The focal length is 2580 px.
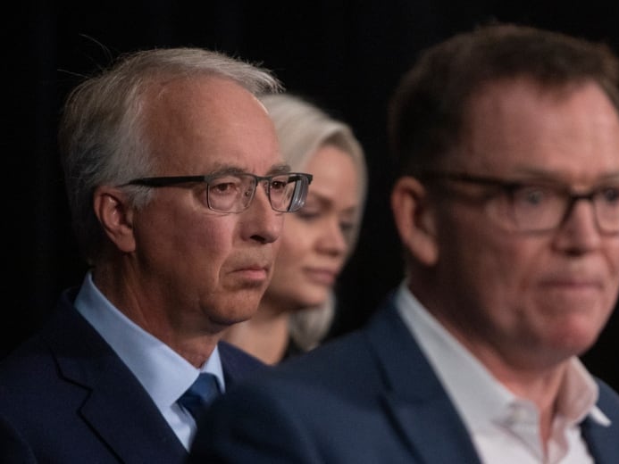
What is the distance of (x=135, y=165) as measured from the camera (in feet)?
15.0

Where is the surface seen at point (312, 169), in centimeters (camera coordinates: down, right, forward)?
(-17, 1, 709)

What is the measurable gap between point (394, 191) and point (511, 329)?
23cm

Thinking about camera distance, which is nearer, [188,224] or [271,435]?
[271,435]

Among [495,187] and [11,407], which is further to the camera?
[11,407]

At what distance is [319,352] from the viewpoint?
3068mm

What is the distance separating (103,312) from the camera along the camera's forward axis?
14.6 feet

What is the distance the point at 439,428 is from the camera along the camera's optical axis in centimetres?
292

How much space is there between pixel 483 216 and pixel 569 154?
0.12 meters

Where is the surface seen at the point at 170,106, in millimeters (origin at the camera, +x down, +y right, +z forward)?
(-224, -248, 4599)

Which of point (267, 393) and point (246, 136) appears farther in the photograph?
point (246, 136)

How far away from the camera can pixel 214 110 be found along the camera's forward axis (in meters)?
4.55

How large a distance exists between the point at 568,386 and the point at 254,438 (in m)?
0.52

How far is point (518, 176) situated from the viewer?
2860 millimetres

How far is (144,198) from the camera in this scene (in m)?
4.56

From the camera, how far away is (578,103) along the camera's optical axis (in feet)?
9.65

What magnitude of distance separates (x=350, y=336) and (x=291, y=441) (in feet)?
1.16

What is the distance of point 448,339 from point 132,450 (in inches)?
47.5

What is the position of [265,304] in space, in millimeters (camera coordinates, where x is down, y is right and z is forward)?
(196, -118, 6958)

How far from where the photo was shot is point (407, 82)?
3.12 m

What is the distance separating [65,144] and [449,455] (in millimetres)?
2070
